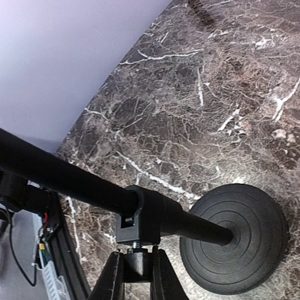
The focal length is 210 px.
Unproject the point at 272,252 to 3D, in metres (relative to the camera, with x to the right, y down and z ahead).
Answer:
(0.106, 0.086, 0.149)

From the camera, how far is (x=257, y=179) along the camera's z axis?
0.203 m

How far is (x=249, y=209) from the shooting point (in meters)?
0.180

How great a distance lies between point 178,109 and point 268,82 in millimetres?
143

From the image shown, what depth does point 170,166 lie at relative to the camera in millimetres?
289

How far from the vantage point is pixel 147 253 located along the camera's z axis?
0.277 feet

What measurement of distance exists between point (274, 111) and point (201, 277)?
0.196m

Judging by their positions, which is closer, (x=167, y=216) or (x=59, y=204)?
(x=167, y=216)

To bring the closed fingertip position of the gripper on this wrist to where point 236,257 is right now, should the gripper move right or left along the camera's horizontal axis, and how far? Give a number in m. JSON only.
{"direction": "right", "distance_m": 0.084}

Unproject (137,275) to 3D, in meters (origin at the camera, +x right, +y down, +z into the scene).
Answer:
(-0.004, 0.050, 0.076)

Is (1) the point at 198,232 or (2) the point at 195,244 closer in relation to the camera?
(1) the point at 198,232

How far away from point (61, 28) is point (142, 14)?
0.249 meters

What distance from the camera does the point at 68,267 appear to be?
12.84 inches

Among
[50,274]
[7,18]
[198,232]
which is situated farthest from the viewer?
[7,18]

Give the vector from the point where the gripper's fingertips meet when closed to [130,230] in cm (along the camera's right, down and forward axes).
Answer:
(-0.3, -1.8, -0.6)

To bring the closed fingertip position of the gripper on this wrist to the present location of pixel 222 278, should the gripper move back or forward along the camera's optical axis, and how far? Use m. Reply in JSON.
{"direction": "forward", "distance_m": 0.071}

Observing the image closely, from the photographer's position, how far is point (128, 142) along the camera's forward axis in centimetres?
37.3

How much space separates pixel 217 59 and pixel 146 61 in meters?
0.203

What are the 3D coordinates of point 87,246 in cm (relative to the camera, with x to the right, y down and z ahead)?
(-10.4, 16.1, 32.4)

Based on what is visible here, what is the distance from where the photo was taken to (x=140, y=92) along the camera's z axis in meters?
0.423

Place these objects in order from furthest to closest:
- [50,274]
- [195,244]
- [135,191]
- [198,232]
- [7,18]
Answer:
[7,18]
[50,274]
[195,244]
[198,232]
[135,191]

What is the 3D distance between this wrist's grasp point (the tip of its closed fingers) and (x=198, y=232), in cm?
4.8

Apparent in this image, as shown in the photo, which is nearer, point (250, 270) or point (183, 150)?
point (250, 270)

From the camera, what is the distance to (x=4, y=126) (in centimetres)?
52.6

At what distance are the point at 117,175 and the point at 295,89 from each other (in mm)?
295

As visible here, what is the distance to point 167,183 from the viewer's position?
278 millimetres

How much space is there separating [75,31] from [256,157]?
551 mm
